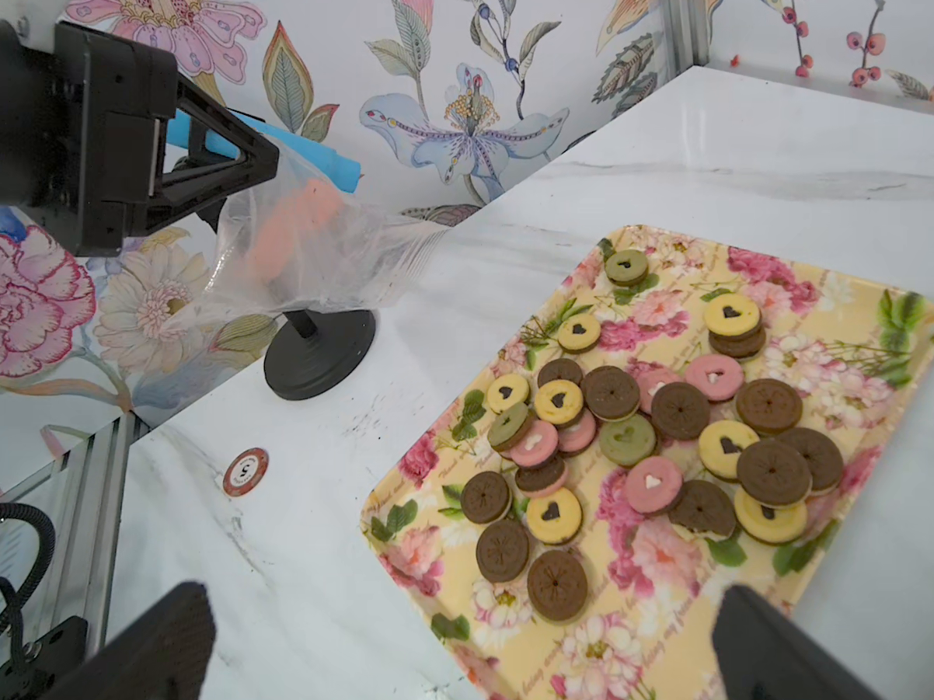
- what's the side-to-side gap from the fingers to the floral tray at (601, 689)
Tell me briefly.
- Roughly 2.4 inches right.
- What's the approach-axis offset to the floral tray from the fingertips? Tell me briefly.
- Roughly 3.1 inches.
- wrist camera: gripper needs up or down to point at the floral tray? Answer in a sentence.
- The gripper should go down.
